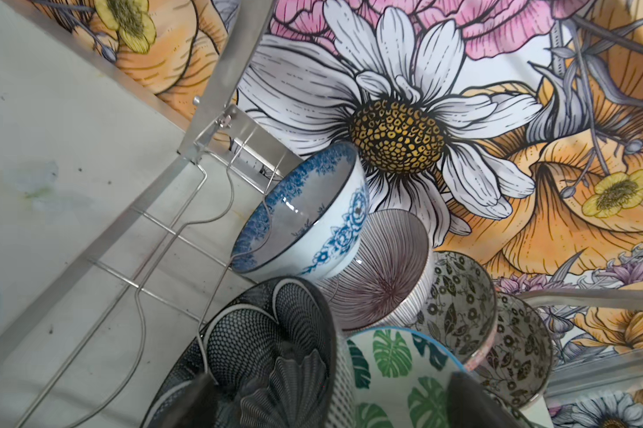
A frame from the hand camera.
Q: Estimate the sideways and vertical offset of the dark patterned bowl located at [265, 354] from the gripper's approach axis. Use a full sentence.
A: The sideways and vertical offset from the gripper's axis to the dark patterned bowl located at [265, 354] is 3.6 cm to the left and 5.3 cm down.
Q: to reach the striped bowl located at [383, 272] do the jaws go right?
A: Yes
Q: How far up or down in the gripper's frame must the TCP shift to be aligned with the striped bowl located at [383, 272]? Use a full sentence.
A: The up/down move of the end effector in its own frame that lines it up with the striped bowl located at [383, 272] is 7.9 cm down.
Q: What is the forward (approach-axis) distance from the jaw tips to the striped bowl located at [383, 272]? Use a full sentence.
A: For the fingertips to be even with the striped bowl located at [383, 272], the arm must advance 16.9 cm.
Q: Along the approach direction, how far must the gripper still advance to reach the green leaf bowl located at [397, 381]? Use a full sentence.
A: The forward offset of the green leaf bowl located at [397, 381] from the gripper's fingertips along the gripper's pointing direction is 7.0 cm.
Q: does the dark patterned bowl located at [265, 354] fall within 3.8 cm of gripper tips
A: No
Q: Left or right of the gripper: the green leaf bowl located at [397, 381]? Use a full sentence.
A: For alignment with the green leaf bowl located at [397, 381], the direction of travel is right.
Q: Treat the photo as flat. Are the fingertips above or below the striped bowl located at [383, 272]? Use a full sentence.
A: The fingertips appear below the striped bowl located at [383, 272] in the photo.
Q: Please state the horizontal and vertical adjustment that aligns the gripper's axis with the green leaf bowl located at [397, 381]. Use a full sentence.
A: Aligning the claw with the green leaf bowl located at [397, 381] in the gripper's frame takes 4.6 cm to the right and 9.1 cm down.
